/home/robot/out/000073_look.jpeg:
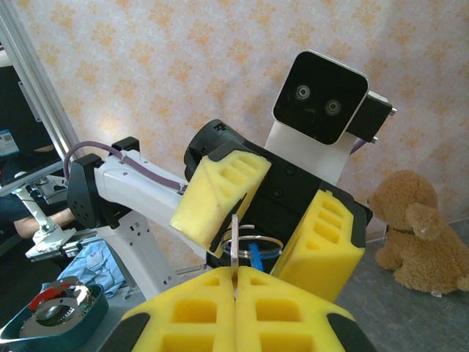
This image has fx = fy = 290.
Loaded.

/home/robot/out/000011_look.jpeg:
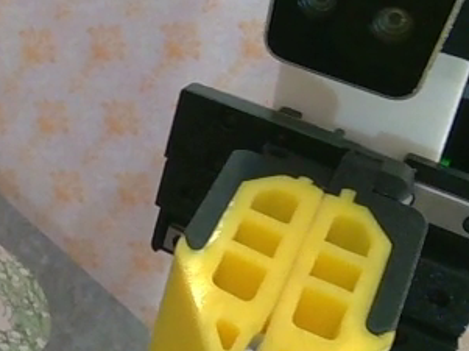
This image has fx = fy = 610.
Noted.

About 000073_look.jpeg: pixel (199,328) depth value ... 6.0 cm
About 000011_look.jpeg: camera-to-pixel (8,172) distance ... 81.6 cm
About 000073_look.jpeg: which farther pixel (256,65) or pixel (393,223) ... pixel (256,65)
